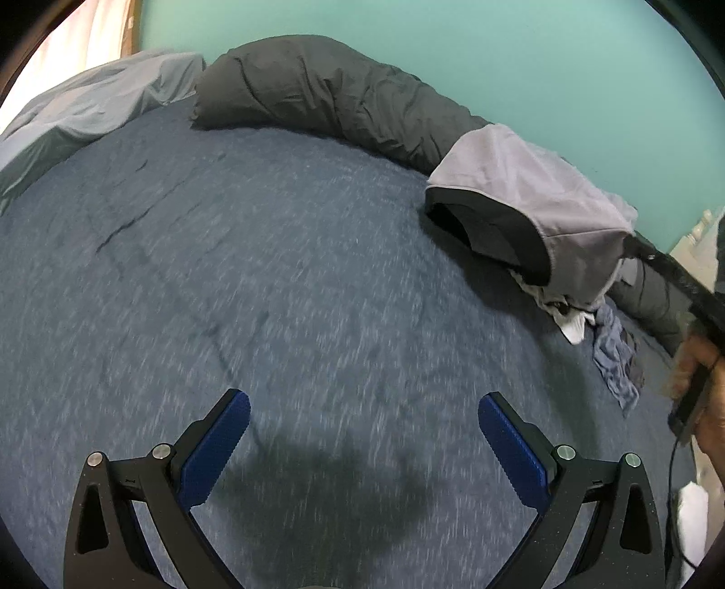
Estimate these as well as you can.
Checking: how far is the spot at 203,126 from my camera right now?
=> Approx. 44.9 centimeters
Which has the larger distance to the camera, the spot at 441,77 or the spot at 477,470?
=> The spot at 441,77
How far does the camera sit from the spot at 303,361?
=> Approx. 24.7 centimeters
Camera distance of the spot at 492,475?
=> Approx. 22.8 centimeters
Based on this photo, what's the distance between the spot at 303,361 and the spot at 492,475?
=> Approx. 22.8 centimeters
